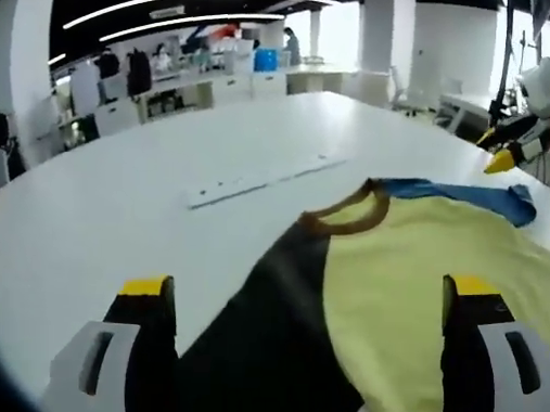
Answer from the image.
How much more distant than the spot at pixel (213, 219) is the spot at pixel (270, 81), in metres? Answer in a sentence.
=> Seen from the camera, the spot at pixel (270, 81) lies further off than the spot at pixel (213, 219) by about 1.76 m.
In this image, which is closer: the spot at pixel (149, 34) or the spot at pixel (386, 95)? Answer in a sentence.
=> Between the spot at pixel (149, 34) and the spot at pixel (386, 95), the one closer to the camera is the spot at pixel (386, 95).
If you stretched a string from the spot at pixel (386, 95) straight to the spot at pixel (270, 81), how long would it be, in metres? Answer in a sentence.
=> A straight line from the spot at pixel (386, 95) to the spot at pixel (270, 81) would be 1.76 m long.
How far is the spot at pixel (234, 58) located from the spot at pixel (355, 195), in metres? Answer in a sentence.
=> Measured in 3D, the distance from the spot at pixel (234, 58) to the spot at pixel (355, 195) is 2.16 m.
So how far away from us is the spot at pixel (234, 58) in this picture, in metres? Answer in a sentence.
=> In camera coordinates, the spot at pixel (234, 58) has a depth of 1.88 m.
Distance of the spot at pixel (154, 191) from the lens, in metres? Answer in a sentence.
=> The depth of the spot at pixel (154, 191) is 0.36 m.
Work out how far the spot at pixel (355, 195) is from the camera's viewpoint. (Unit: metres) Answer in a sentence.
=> The spot at pixel (355, 195) appears at a camera distance of 0.32 m.
